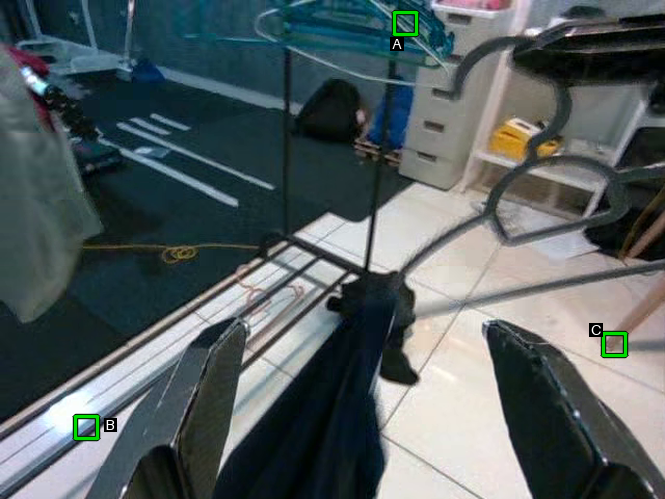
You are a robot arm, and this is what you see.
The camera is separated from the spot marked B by eighty-five centimetres.
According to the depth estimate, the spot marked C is one hundred twenty-four centimetres from the camera.
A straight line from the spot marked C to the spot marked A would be one hundred eleven centimetres long.
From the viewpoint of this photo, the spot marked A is seventy-one centimetres away.
